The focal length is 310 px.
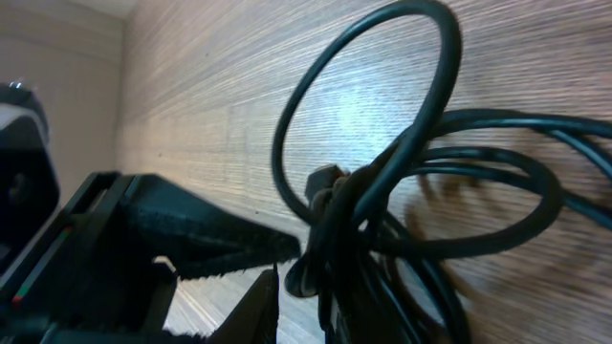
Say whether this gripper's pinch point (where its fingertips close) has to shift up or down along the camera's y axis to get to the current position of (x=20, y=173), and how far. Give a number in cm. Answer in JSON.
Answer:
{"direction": "up", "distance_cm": 3.4}

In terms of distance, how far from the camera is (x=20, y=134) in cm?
9.1

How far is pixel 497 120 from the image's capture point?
133mm

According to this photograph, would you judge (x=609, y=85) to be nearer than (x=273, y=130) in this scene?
Yes

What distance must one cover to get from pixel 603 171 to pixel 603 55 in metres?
0.04

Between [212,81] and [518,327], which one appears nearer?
[518,327]

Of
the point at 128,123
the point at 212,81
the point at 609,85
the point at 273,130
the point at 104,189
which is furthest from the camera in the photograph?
the point at 128,123

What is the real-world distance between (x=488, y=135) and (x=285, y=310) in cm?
19.4

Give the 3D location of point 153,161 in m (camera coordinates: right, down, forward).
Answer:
(-0.261, -0.016, 0.539)

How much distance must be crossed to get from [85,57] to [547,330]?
0.95 metres

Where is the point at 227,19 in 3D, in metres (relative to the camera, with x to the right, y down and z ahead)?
(-0.087, -0.174, 0.353)

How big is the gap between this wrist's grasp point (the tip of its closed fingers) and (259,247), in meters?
0.05

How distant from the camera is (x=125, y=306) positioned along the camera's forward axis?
0.14 metres

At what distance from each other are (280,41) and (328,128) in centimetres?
10.5

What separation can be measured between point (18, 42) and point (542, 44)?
0.93 m

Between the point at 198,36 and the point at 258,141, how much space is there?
0.22 m

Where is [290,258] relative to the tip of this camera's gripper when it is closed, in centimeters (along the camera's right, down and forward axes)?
(-0.6, 0.5, 4.7)

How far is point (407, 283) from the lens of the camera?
0.17 metres

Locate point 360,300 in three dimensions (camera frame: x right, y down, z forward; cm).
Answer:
(1.3, 3.0, 7.2)

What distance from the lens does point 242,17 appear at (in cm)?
32.7

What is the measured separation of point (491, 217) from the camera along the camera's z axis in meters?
0.14

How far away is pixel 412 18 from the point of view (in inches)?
7.01

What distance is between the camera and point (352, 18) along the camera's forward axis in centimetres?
21.2

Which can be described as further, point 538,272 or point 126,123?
point 126,123

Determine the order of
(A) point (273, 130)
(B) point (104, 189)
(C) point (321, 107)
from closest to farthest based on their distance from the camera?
(B) point (104, 189) < (C) point (321, 107) < (A) point (273, 130)

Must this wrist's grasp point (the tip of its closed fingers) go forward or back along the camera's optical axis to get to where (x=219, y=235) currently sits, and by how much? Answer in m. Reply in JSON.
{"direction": "forward", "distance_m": 0.038}

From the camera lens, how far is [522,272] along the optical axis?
13.2 cm
